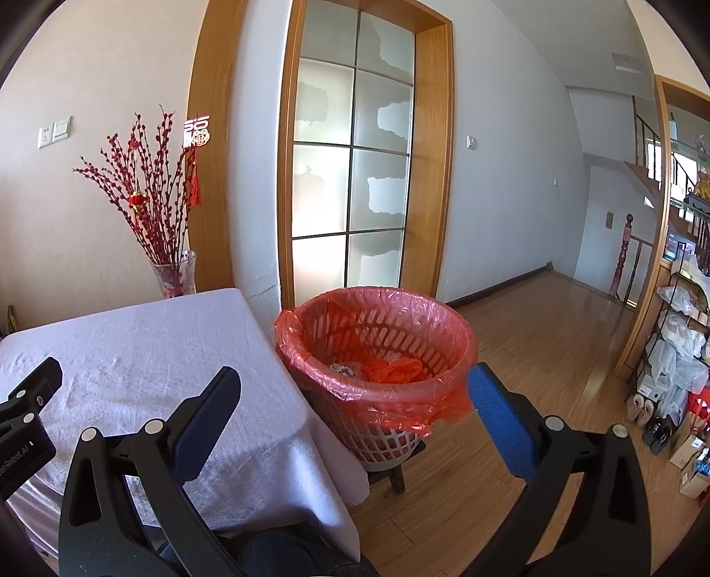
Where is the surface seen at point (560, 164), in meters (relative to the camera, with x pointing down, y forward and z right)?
(-1.594, 2.500, 2.632)

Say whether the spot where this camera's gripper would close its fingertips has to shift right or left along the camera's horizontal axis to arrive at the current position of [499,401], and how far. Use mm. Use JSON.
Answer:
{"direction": "right", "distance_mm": 49}

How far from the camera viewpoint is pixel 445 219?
5.164 ft

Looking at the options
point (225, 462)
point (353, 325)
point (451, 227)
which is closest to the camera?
point (225, 462)

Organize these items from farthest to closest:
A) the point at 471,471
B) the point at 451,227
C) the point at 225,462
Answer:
the point at 451,227 > the point at 471,471 > the point at 225,462

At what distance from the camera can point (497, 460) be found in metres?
0.818

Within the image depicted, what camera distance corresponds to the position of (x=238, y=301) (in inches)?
18.76

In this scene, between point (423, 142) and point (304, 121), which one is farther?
point (423, 142)

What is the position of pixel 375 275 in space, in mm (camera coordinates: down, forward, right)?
(-89, 1839, 136)

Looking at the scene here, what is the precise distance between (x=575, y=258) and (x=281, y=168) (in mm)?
5592

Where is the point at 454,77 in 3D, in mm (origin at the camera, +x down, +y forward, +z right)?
(-1282, 1210, 600)

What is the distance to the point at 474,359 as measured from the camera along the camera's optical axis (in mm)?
333

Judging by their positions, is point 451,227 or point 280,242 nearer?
point 280,242

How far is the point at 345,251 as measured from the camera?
164.4 cm

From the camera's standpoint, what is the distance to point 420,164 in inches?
62.20

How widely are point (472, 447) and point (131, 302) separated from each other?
1.463 meters

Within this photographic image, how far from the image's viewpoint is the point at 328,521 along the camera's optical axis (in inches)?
9.84

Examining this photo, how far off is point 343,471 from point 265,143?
1044 mm

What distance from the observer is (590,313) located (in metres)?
2.056

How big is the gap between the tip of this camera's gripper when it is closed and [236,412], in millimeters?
188

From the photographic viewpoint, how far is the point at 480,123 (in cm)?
148.4

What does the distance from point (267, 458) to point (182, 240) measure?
573 millimetres

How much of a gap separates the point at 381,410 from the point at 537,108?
3097 millimetres

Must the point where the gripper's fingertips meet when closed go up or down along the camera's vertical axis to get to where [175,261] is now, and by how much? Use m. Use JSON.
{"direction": "up", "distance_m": 0.107}

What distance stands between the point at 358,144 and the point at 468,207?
33.27 inches

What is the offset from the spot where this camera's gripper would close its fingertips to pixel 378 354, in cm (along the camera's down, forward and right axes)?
(10.0, 42.8, 4.8)

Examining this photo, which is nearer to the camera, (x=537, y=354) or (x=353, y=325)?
(x=353, y=325)
